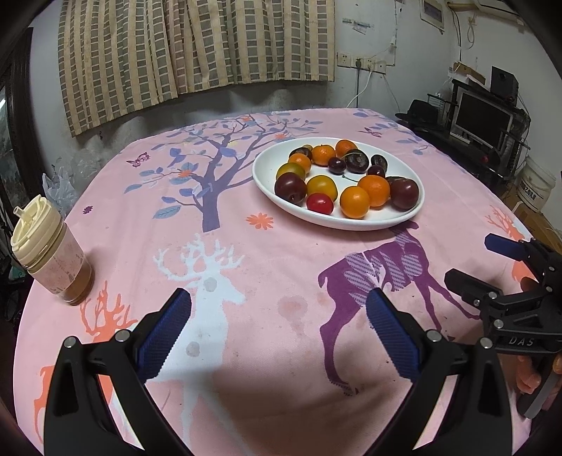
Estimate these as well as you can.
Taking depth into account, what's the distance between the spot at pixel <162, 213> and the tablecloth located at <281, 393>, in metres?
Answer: The distance is about 0.272 metres.
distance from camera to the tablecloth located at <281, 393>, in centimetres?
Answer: Approximately 12.6 centimetres.
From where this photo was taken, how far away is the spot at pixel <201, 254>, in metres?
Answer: Its depth is about 0.225 metres.
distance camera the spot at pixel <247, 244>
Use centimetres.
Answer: Close to 23.3 centimetres.
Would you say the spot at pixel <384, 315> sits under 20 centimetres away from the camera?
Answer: yes
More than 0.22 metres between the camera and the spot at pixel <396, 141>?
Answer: yes
